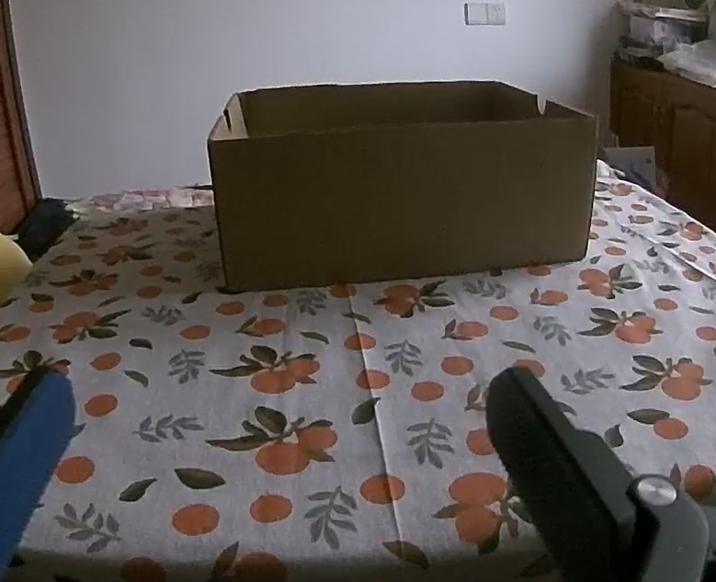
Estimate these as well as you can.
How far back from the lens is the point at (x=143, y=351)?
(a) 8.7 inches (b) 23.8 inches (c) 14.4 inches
c
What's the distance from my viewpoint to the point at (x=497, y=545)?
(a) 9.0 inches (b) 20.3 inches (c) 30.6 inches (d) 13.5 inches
a
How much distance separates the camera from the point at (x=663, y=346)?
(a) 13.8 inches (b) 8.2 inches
a
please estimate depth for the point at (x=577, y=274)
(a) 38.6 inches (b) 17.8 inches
b
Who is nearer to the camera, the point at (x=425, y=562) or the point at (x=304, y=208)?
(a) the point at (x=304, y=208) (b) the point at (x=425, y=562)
b
